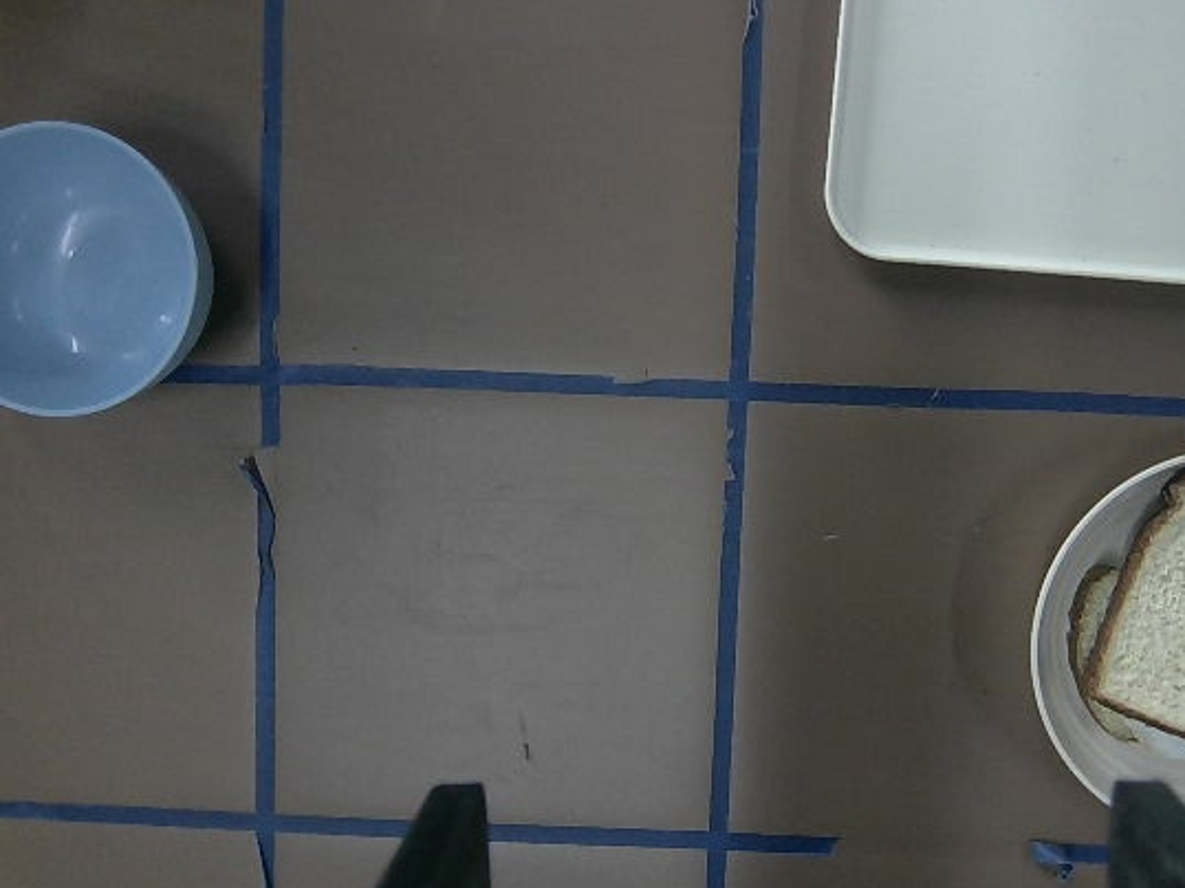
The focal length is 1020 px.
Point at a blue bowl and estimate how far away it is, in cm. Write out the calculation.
Position in the image: (104, 256)
Edges: (106, 135), (106, 406)
Apparent size = 406 - 135 = 271 px
Actual size ~ 12.7 cm
Depth = focal length * actual size / apparent size = 1020 * 12.7 / 271 = 47.8 cm
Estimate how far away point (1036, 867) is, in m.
0.541
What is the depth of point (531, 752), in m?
0.537
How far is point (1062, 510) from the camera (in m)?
0.528
